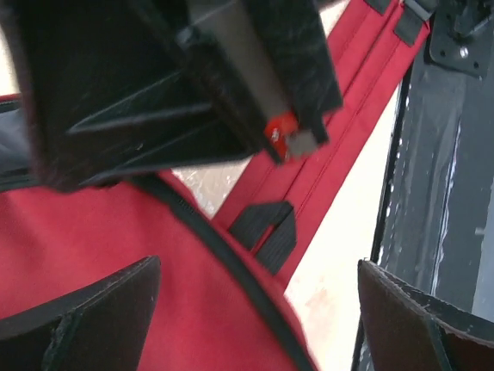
How far forward is the black zipper @ (151, 184), measured from the fingertips along where the gripper points?

8.8 cm.

Determine the left-right offset of the black zipper @ (151, 184) from the fingertips.

7.8 cm to the left.

